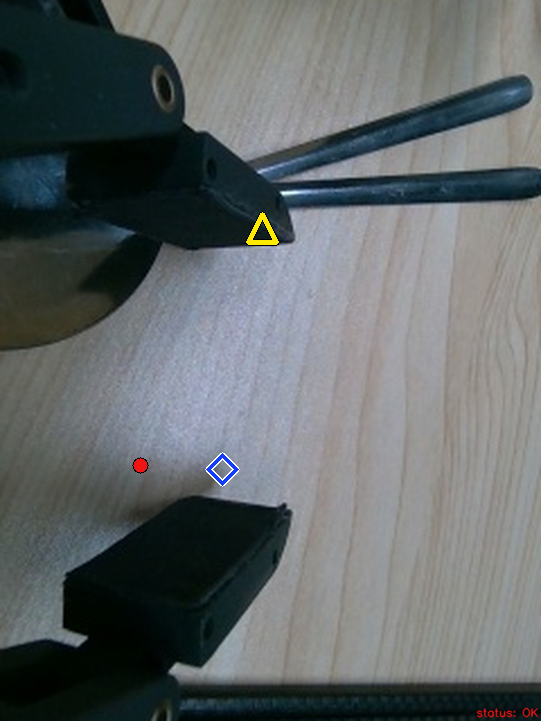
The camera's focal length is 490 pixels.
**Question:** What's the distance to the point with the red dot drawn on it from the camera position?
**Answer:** Approx. 10.3 cm

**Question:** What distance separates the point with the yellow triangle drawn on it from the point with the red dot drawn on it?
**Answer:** Approx. 5.5 cm

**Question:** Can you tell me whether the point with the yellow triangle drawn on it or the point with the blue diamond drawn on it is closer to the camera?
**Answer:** The point with the yellow triangle drawn on it

